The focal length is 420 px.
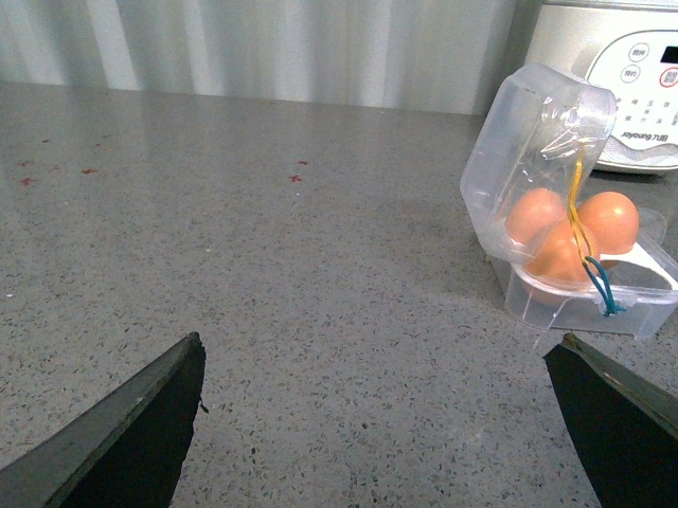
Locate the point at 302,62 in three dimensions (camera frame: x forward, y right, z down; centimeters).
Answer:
(70.8, -6.1, -33.2)

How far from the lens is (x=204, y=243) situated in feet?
1.054

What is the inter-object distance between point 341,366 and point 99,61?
2.515 feet

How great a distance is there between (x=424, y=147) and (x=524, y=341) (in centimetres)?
36.2

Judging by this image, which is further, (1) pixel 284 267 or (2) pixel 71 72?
(2) pixel 71 72

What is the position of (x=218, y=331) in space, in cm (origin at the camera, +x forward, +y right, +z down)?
(24.1, -6.8, 4.1)

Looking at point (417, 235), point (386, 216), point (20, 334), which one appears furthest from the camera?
point (386, 216)

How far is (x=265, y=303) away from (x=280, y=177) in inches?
8.20

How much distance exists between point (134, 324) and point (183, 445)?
0.175 meters

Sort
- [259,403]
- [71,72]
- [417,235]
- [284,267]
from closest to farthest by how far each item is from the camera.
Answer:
[259,403]
[284,267]
[417,235]
[71,72]

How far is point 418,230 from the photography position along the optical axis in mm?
357

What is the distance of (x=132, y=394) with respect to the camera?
3.00 inches

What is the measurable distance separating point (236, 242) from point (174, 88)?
1.811 feet

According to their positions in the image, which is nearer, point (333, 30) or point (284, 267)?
point (284, 267)

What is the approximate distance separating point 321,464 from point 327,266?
0.151m

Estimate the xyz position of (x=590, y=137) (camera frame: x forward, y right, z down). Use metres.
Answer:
(0.209, 0.126, -0.061)

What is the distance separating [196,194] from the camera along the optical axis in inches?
15.57

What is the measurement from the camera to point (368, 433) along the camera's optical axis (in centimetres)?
19.1

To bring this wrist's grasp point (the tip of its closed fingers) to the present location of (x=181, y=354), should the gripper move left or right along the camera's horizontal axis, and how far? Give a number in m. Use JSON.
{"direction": "left", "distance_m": 0.042}

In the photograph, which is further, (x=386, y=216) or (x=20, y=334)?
(x=386, y=216)

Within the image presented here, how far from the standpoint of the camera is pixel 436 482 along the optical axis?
174 millimetres

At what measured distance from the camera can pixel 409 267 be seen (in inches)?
12.15

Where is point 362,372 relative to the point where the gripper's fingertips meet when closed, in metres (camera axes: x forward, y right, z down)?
(0.120, 0.004, 0.037)

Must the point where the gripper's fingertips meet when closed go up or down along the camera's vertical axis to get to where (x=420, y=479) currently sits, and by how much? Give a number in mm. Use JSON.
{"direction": "down", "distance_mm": 70}

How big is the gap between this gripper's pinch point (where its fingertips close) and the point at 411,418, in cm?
11.4

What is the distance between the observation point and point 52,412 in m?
0.192

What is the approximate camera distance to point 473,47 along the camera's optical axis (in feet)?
2.218
